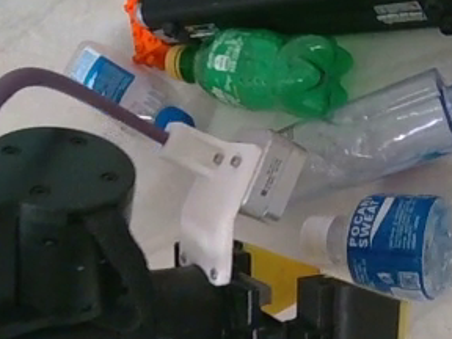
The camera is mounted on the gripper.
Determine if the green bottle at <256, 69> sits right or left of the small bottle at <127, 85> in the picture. right
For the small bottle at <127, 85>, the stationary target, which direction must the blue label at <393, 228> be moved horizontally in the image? left
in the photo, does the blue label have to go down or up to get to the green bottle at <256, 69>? up
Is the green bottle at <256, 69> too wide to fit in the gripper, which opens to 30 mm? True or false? true
